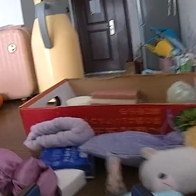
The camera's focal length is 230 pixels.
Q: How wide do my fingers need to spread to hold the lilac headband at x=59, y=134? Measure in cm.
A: 4.4 centimeters
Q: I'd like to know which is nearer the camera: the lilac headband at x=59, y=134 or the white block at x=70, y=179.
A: the white block
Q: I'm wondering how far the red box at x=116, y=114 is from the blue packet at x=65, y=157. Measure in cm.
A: 10.5 centimeters
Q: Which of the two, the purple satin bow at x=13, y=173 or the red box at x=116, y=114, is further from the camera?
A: the red box
